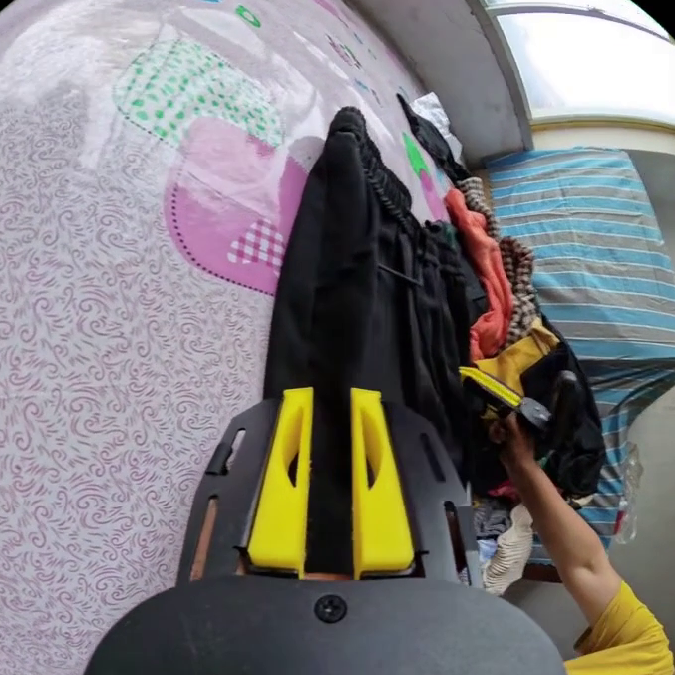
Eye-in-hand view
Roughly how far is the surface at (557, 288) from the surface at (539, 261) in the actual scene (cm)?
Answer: Going straight from the surface at (557, 288) to the surface at (539, 261) covers 16.5 cm.
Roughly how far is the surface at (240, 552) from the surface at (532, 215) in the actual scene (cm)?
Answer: Going straight from the surface at (240, 552) to the surface at (532, 215) covers 176.0 cm.
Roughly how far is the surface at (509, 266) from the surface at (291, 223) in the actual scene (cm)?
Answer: Going straight from the surface at (509, 266) to the surface at (291, 223) covers 84.4 cm.
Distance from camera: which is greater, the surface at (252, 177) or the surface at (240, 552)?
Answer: Of the two, the surface at (252, 177) and the surface at (240, 552), the farther is the surface at (252, 177).
